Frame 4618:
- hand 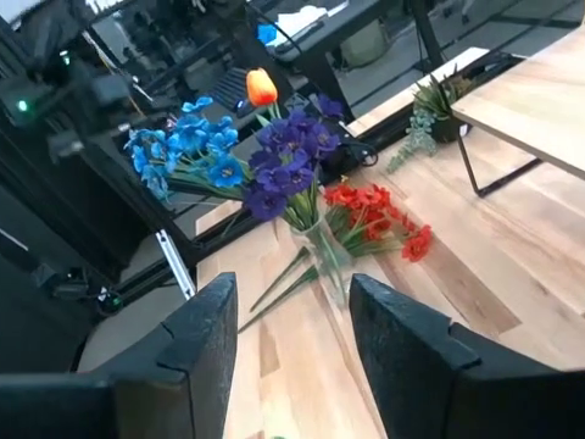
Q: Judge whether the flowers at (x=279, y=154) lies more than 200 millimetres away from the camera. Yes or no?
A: yes
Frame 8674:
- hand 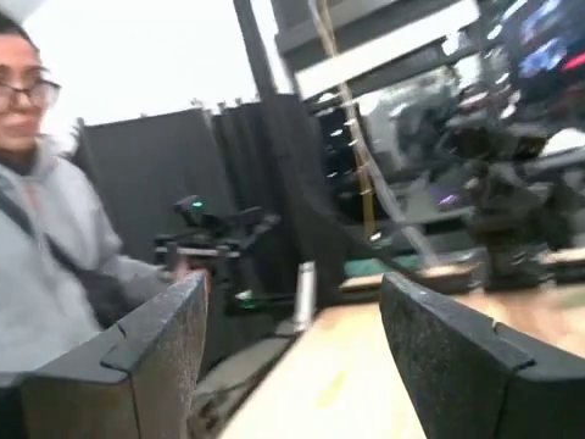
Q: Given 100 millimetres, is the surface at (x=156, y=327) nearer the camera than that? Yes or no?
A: yes
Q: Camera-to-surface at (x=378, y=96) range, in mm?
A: 3703 millimetres
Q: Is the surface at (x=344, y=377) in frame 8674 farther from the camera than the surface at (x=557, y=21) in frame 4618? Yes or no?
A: no
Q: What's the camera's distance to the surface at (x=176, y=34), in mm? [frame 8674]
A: 3244 millimetres
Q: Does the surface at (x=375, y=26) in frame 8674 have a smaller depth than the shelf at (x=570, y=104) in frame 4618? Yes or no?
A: no
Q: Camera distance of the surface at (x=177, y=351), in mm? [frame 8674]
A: 77 millimetres
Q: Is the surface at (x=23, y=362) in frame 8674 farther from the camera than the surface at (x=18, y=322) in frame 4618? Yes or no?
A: no
